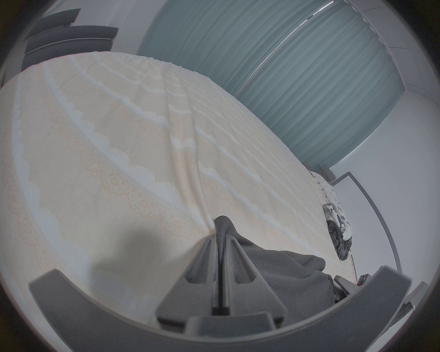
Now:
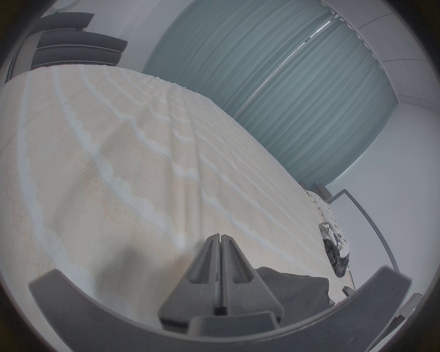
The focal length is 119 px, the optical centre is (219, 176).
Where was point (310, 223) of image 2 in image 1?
[314, 203]
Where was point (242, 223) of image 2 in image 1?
[242, 196]
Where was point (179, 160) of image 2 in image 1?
[173, 131]
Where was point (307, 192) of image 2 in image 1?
[311, 172]
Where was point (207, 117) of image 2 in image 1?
[205, 93]
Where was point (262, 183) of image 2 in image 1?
[265, 159]
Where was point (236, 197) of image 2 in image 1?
[236, 170]
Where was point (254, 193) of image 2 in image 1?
[256, 168]
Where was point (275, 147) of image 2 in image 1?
[278, 126]
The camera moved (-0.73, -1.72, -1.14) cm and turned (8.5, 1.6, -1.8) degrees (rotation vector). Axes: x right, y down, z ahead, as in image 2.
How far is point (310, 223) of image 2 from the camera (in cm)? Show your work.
In image 1: (314, 203)
Lens distortion: too large to triangulate
Depth ≈ 47.7 cm
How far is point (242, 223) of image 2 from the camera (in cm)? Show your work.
In image 1: (242, 196)
Lens distortion: small
With the camera's turn undone = (242, 196) rotated by (-8.5, -1.6, 1.8) degrees = (238, 215)
Disparity in y = 215 - 223 = -8 px, too small to triangulate
Depth ≈ 17.1 cm
